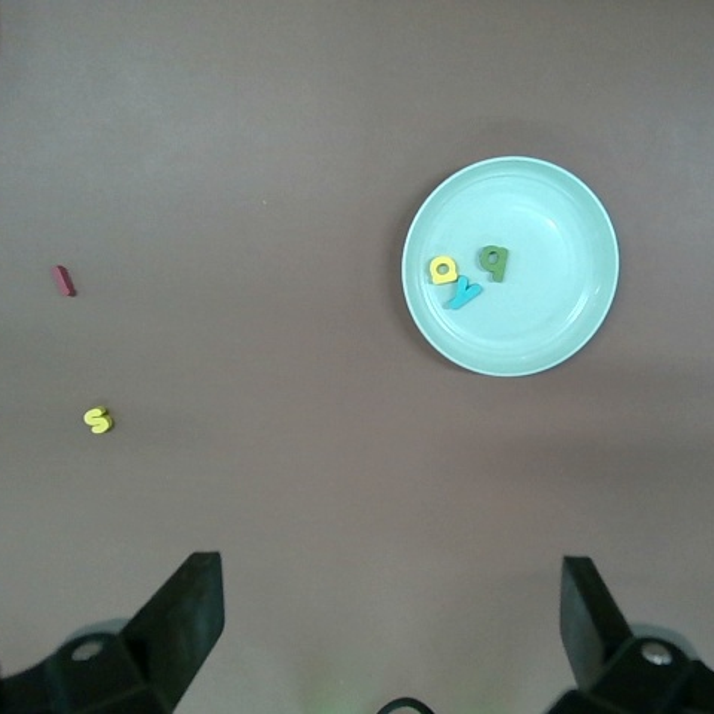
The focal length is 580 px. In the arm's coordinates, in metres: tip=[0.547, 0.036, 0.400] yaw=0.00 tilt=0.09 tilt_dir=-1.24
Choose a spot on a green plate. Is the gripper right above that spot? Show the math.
Green plate: at (551, 320)
Going straight down, the gripper lands at: (407, 337)
Offset right in the picture ≈ 0.139 m
Offset up in the picture ≈ 0.015 m
Picture right, in the arm's axes = (cos(yaw), sin(yaw)) = (cos(0.00), sin(0.00)) = (1.000, 0.000)
Picture up, in the arm's axes = (-sin(yaw), cos(yaw)) = (0.000, 1.000)
Move = offset right × picture right + offset up × picture up = 0.139 × (1.000, 0.000) + 0.015 × (0.000, 1.000) = (0.139, 0.015) m
New position = tip + move = (0.547, 0.036) + (0.139, 0.015) = (0.686, 0.051) m
Length of the move = √(0.139² + 0.015²) = 0.140 m
Lined up (within 0.02 m)? 0.140 ≥ 0.02, so no
